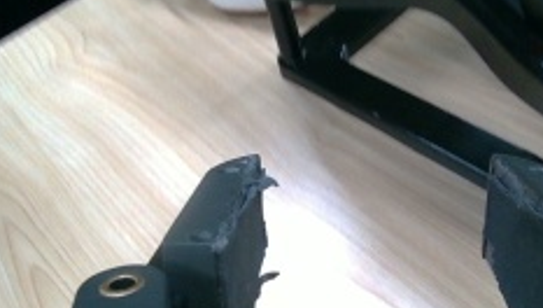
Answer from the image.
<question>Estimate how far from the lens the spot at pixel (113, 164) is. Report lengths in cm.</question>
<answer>35.9 centimeters</answer>
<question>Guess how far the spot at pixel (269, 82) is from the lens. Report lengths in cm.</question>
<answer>37.0 centimeters</answer>
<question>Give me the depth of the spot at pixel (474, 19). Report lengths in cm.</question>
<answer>20.0 centimeters</answer>
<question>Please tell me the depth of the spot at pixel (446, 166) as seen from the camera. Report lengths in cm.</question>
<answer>28.3 centimeters</answer>
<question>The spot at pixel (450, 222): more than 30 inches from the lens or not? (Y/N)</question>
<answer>N</answer>
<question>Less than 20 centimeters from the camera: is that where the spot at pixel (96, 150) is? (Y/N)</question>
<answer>N</answer>
